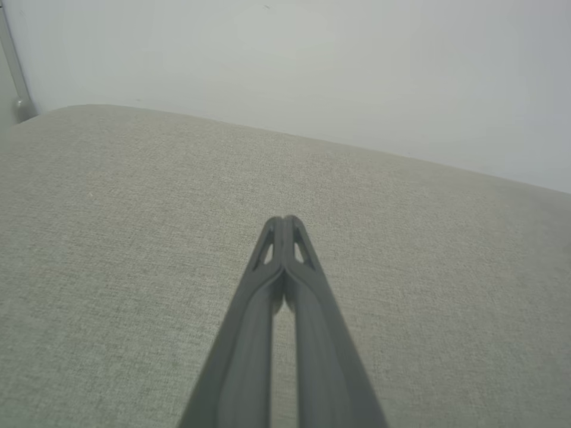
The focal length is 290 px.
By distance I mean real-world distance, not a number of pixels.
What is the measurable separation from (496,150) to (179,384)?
0.782 m

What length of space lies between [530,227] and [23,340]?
49.3 centimetres

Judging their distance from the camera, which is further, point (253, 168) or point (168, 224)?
point (253, 168)

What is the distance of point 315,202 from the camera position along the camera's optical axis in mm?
312

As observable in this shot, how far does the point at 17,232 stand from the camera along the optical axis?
0.739 ft

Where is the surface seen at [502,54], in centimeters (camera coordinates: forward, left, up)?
(53.9, -43.2, 31.7)

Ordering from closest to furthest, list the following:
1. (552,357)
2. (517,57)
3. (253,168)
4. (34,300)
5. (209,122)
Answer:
(34,300) < (552,357) < (253,168) < (209,122) < (517,57)

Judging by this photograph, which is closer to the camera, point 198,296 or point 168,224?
point 198,296

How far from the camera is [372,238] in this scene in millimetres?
280

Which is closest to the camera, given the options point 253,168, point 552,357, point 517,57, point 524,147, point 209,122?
point 552,357

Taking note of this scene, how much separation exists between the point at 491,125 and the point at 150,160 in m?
0.697

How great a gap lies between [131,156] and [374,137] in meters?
0.524

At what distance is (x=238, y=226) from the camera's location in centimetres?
26.6

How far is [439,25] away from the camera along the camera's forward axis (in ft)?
1.717

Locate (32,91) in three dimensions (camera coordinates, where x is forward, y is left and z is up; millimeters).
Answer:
(701, 625, 303)

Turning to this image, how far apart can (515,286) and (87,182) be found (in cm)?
41.7

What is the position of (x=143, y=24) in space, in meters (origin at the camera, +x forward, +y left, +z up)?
(0.582, 0.292, 0.390)

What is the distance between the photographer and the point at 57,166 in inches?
11.83

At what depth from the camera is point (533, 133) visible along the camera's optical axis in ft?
2.047

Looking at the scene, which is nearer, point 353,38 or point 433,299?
point 433,299

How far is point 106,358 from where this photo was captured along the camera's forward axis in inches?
6.75

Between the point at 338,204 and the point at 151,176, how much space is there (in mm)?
199

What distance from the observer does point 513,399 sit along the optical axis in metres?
0.187
